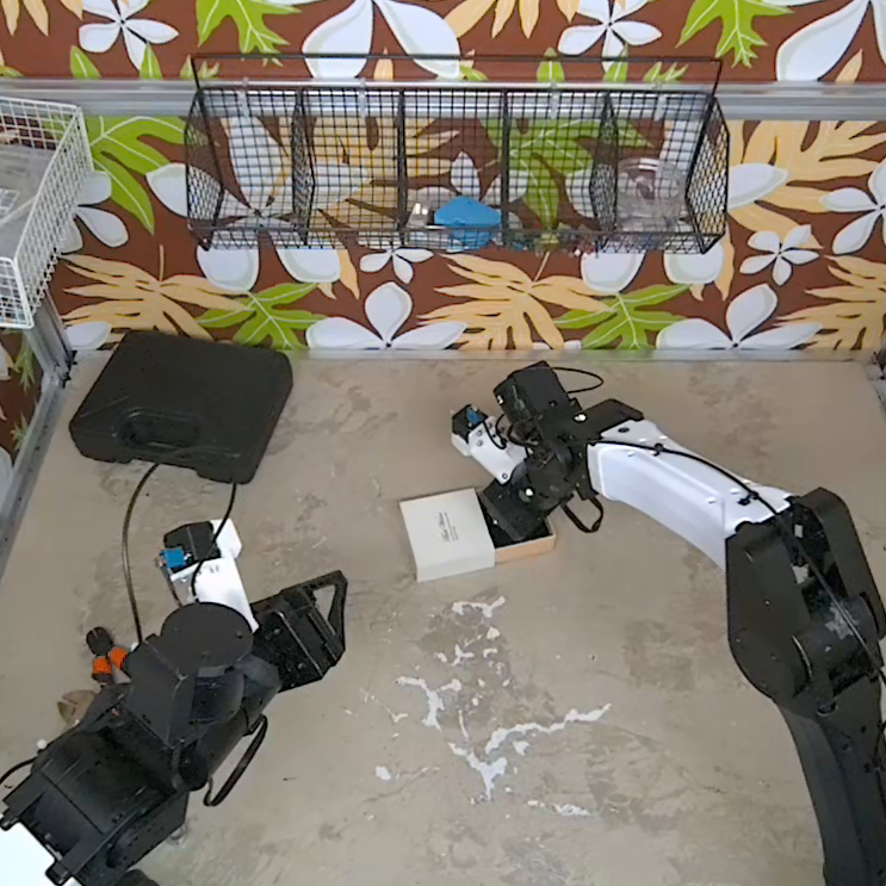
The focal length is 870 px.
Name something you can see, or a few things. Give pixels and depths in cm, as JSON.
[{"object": "white sleeve jewelry box", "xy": [447, 532], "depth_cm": 100.7}, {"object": "black lined tan drawer", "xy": [538, 538], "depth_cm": 100.8}, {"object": "black hard case", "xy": [181, 400], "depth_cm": 112.5}, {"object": "blue object in basket", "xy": [469, 221], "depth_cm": 95.6}, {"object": "orange handled pliers", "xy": [104, 656], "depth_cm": 93.3}, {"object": "black wire basket", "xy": [348, 150], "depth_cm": 99.6}]
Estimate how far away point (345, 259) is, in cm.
113.8
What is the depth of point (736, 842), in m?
0.83
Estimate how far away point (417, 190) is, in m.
1.02
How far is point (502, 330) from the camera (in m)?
1.24
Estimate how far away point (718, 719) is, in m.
0.91
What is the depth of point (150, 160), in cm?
102.7
